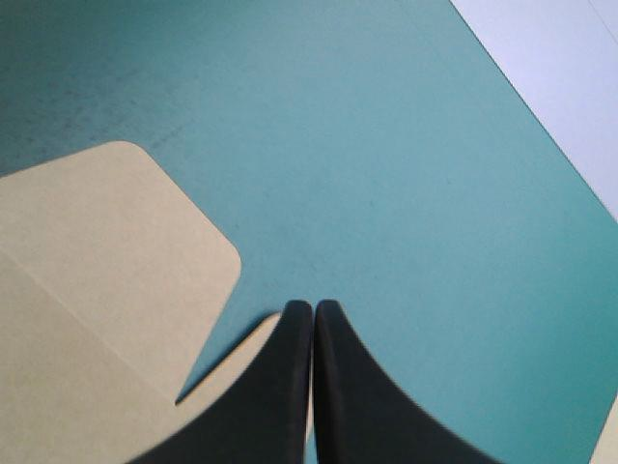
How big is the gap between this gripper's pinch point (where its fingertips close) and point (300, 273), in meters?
0.233

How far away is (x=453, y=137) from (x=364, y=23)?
5.12 inches

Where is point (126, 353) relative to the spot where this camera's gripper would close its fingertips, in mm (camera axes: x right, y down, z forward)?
(-112, 56, 173)

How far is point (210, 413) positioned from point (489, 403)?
1.366ft

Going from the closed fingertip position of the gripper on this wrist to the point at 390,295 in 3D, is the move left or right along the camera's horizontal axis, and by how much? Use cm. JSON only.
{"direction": "right", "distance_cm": 6.6}

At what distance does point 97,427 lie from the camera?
28.4cm

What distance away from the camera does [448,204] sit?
430 mm

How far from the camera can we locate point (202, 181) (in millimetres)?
328

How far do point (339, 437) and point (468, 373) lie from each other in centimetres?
39.3

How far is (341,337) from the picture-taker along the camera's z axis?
0.098 metres

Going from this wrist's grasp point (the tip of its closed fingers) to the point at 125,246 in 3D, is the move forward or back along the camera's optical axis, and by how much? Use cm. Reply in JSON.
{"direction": "forward", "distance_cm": 17.8}

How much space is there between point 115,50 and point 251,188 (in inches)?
4.92

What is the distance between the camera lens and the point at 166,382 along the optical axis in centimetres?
30.4

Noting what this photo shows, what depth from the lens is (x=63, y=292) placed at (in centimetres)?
28.3

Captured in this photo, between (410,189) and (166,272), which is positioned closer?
(166,272)

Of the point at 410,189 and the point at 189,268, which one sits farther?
the point at 410,189

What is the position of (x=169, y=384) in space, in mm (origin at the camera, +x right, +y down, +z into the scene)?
(-88, 111, 304)

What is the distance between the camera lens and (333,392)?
0.259 ft

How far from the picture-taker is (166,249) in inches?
12.29

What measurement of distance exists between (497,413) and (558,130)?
0.290 m

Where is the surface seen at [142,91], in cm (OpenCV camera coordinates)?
(-10.9, -7.8, 31.5)

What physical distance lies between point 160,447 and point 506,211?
45.3 centimetres

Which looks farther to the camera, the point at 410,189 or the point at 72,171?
the point at 410,189

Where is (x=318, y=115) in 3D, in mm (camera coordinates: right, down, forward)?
(8, -74, 376)

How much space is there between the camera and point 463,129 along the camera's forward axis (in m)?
0.448
